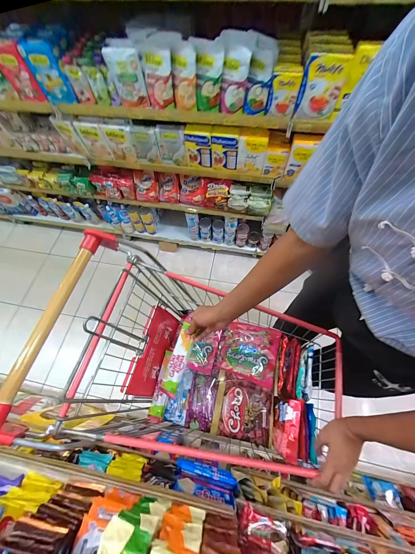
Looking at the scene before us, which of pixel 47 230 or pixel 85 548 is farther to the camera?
pixel 47 230

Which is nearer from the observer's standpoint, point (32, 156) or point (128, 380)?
point (128, 380)

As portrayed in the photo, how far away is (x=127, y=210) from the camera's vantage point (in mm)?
1460

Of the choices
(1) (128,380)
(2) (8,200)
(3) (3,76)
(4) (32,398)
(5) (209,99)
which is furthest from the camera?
(2) (8,200)

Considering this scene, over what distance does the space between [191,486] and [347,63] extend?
1273mm

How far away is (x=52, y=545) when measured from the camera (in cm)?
35.0

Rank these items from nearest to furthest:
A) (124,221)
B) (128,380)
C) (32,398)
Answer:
(128,380) < (32,398) < (124,221)

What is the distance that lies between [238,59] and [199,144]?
1.003 ft

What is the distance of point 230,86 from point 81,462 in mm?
1236

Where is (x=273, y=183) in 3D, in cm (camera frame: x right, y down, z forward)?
(30.5, -43.3, 104.4)

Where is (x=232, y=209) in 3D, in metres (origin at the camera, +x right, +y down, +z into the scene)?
(0.138, -0.366, 1.225)

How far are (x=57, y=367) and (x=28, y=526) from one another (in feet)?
4.029

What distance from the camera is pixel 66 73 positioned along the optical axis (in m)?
0.834

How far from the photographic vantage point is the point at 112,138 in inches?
40.19

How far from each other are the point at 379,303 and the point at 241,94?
767 mm

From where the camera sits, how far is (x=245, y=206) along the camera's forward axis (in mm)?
1162

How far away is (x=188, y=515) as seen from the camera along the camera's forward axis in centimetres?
46.1

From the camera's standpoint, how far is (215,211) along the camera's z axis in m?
1.291

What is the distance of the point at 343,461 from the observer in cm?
46.8

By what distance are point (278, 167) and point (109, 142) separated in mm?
777

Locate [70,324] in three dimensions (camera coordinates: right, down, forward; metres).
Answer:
(-0.892, 0.309, 1.475)

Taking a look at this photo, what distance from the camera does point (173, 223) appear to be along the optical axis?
151.3cm

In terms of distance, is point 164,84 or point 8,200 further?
point 8,200
